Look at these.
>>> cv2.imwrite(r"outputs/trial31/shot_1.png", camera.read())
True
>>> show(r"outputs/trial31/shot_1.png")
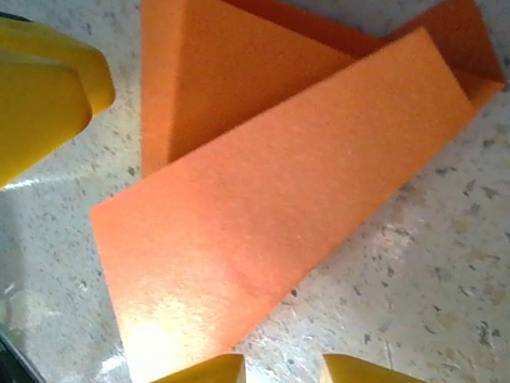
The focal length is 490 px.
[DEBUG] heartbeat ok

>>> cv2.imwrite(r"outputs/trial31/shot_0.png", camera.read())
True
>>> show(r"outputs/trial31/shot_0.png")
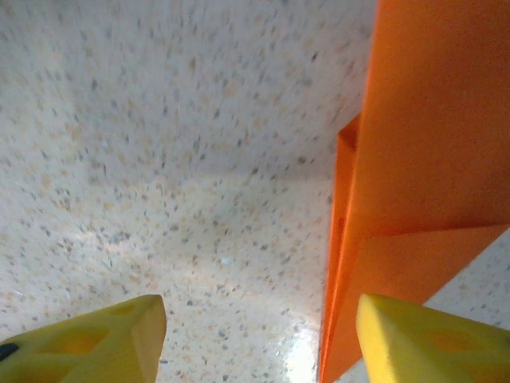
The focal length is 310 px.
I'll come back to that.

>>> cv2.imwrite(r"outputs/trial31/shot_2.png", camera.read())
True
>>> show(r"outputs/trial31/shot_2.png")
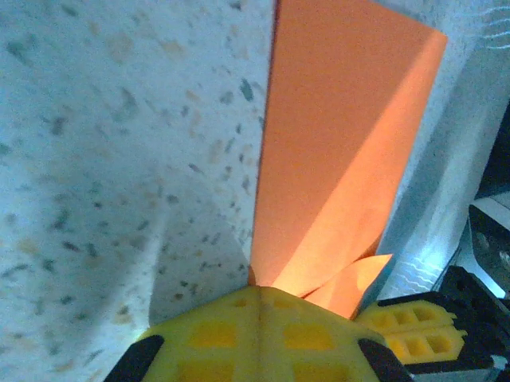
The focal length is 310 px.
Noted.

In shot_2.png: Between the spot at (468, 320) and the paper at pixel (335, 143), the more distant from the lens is the spot at (468, 320).
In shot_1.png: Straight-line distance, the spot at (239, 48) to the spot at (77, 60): 5.8 cm.
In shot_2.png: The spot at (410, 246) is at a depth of 24.7 cm.
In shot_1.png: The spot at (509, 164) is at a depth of 7.3 cm.
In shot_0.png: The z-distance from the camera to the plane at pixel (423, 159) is 13.7 cm.
